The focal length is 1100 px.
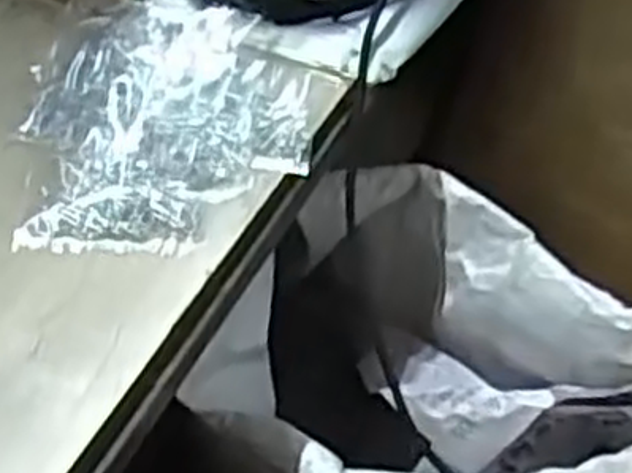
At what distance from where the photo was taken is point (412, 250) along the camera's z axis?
80.6 cm

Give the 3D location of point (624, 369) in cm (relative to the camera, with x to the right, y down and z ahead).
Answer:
(18.3, 8.0, 69.1)

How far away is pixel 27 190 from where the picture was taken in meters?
0.568

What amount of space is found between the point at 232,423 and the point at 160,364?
0.521 ft

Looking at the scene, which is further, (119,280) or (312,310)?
(312,310)

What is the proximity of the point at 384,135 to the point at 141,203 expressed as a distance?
88.2 centimetres

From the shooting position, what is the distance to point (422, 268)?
809 mm

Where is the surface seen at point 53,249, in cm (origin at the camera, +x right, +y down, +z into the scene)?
(-13.3, 0.6, 54.6)

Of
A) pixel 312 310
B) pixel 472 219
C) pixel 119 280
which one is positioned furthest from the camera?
pixel 312 310

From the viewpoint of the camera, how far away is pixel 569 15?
1.474m

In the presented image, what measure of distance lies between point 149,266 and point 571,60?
3.484ft

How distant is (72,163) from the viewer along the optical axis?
23.18 inches

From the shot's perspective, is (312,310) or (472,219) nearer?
(472,219)

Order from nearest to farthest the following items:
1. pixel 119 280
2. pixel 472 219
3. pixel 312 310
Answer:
pixel 119 280, pixel 472 219, pixel 312 310

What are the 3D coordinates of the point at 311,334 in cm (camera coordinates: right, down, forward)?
(-0.5, 8.5, 96.1)

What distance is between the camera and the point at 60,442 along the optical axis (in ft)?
1.501

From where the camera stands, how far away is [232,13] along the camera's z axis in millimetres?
694

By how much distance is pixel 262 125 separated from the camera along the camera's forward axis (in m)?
0.632

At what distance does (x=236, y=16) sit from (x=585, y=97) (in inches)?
36.65

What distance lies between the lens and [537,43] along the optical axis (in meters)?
1.459

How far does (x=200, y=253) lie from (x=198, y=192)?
0.048 meters

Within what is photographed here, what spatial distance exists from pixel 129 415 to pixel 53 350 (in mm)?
50
